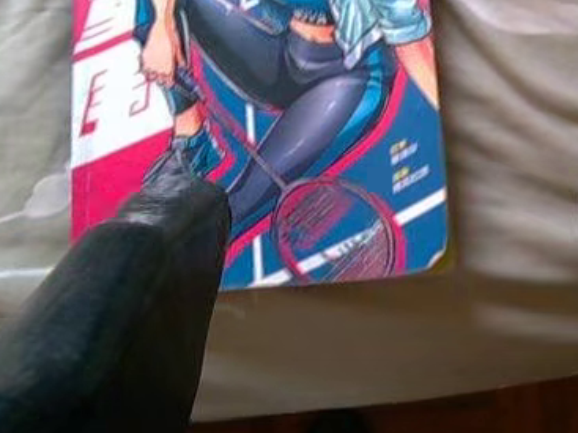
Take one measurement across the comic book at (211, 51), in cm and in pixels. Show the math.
Actual size ≈ 14.7 cm
Opposite edges: (73, 51), (432, 51)
Size in pixels = 432 − 73 = 359 px
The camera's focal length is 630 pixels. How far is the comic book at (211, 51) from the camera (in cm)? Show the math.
Depth = focal length × actual size ÷ size in pixels = 630 × 14.7 ÷ 359 = 25.8 cm
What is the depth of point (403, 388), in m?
0.26
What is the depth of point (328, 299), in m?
0.25
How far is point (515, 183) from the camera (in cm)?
25.0
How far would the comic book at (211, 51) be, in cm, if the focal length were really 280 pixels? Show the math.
Depth = focal length × actual size ÷ size in pixels = 280 × 14.7 ÷ 359 = 11.5 cm
